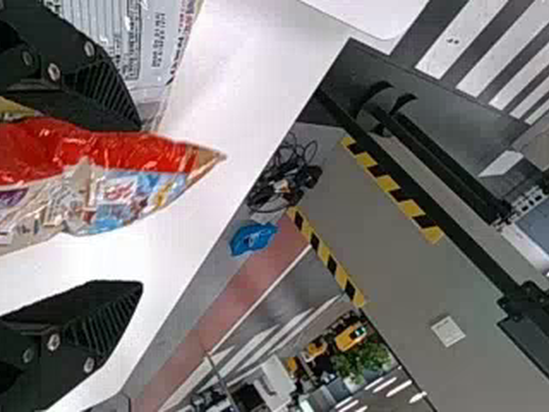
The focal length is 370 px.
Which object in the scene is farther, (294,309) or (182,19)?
(294,309)

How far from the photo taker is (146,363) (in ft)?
12.017

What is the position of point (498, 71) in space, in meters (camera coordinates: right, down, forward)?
(1.715, -1.035, 2.871)

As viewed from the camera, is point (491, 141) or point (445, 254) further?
point (491, 141)

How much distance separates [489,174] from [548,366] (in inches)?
239.36

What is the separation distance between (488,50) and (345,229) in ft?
5.045

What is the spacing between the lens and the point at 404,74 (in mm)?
2098

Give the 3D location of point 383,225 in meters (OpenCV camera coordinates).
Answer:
(0.609, 0.111, 2.106)

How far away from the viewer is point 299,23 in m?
0.359

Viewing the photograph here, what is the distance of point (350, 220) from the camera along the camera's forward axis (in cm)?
224.1

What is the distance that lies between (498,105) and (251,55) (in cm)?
394.6

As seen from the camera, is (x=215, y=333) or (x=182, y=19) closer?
(x=182, y=19)

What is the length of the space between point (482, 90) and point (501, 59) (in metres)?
0.314

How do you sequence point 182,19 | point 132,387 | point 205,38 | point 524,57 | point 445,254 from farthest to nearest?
1. point 132,387
2. point 524,57
3. point 445,254
4. point 205,38
5. point 182,19

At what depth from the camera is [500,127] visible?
4.267 m

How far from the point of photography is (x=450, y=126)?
10.643 feet

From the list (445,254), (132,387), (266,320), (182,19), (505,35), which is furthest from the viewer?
(266,320)

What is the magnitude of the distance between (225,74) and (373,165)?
1.876 metres

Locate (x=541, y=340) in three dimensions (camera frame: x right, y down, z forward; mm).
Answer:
(777, 394, 1096)

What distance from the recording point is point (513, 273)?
2144mm

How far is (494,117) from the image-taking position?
12.491 ft

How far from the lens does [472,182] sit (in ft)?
7.176

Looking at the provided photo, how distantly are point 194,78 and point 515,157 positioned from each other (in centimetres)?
749.9
